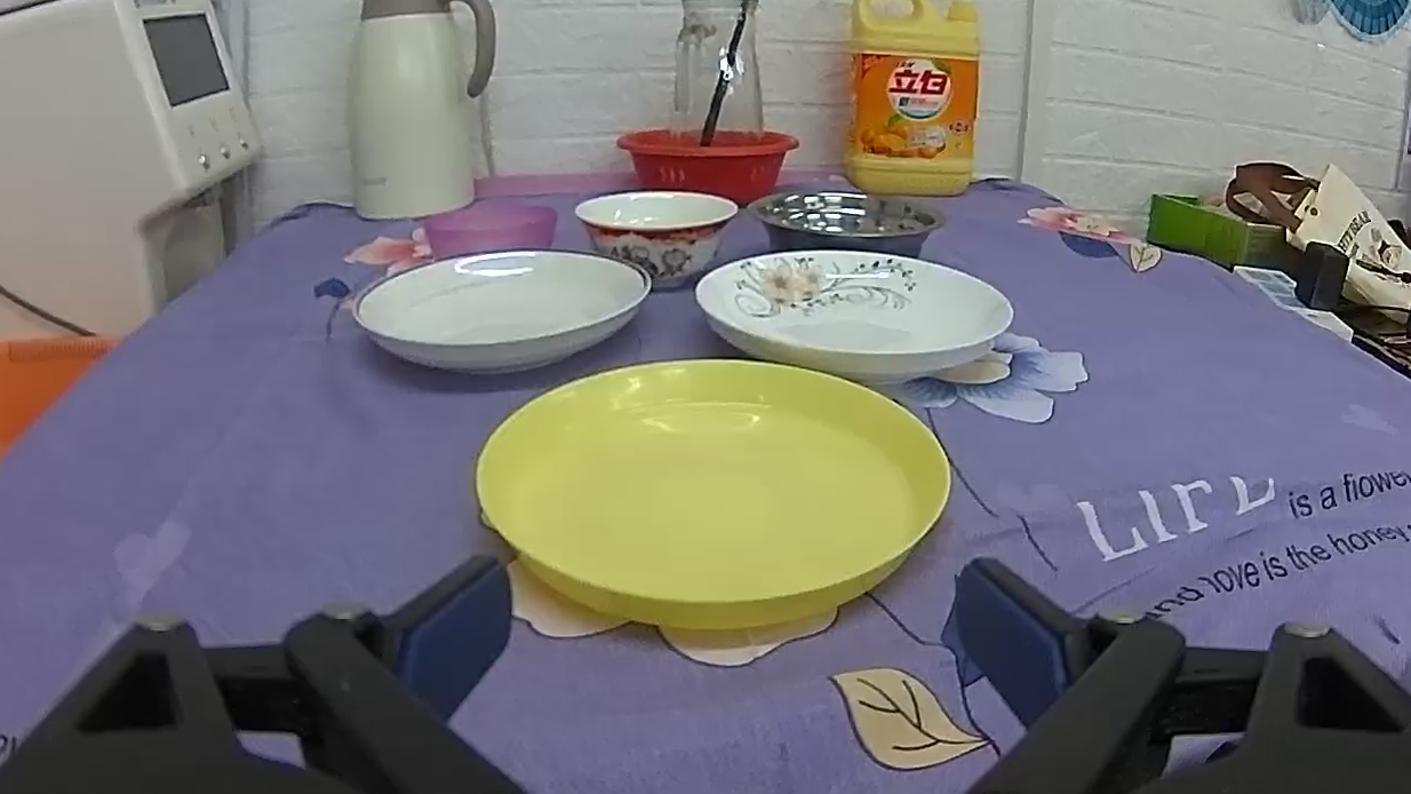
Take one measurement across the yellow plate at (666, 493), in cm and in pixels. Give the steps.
True size ≈ 17.2 cm
Opposite edges: (478, 494), (947, 494)
Apparent size = 947 − 478 = 469 px
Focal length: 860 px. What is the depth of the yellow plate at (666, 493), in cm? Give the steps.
Distance from the camera = focal length × true size ÷ apparent size = 860 × 17.2 ÷ 469 = 31.5 cm
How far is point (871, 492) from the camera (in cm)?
33.1
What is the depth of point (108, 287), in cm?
64.8
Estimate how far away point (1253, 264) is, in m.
0.92
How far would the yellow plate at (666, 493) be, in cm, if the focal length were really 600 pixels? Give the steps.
Distance from the camera = focal length × true size ÷ apparent size = 600 × 17.2 ÷ 469 = 22.0 cm
